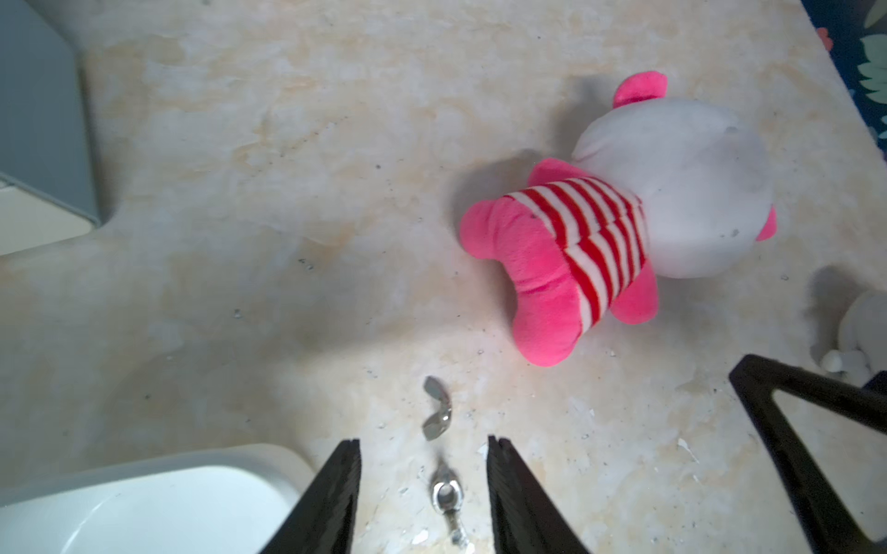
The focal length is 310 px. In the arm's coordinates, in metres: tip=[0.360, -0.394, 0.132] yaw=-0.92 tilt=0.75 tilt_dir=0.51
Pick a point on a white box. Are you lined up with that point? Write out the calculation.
White box: pixel (143, 503)
Going straight down, the gripper lands at: (410, 409)
Error right in the picture ≈ -0.151 m
Error up in the picture ≈ -0.045 m
Picture right, in the arm's axes = (cos(yaw), sin(yaw)) = (cos(-0.92), sin(-0.92)) = (0.606, -0.796)
Picture up, in the arm's axes = (-sin(yaw), cos(yaw)) = (0.796, 0.606)
Move = error right · picture right + error up · picture up = -0.151 · (0.606, -0.796) + (-0.045) · (0.796, 0.606) = (-0.127, 0.093) m
New position = tip + move = (0.360, -0.394) + (-0.127, 0.093) = (0.233, -0.301) m
Distance to move = √((-0.127)² + 0.093²) = 0.157 m
Lined up (within 0.02 m)? 0.157 ≥ 0.02, so no
